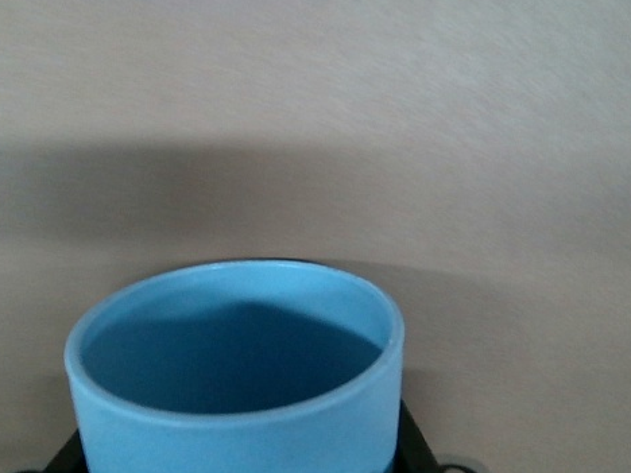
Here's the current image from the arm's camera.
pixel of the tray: Tray not found
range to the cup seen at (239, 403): 16.8 centimeters
